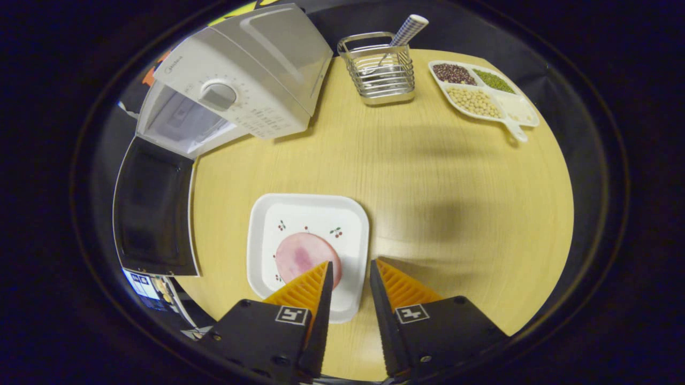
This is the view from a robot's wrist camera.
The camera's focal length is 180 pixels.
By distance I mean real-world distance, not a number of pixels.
A straight line from the spot at pixel (267, 268) to the spot at pixel (404, 286) would be 173 millimetres long.
The estimated depth of the spot at pixel (404, 286) from the camera is 95 millimetres.
Between the spot at pixel (371, 135) and the spot at pixel (334, 297), the more distant from the lens is the spot at pixel (371, 135).
Of the spot at pixel (393, 231) and the spot at pixel (267, 268), the one nearer the lens is the spot at pixel (393, 231).
From the lens, the spot at pixel (364, 208) is about 174 millimetres away.
From the lens, the spot at pixel (400, 181) is about 169 millimetres away.
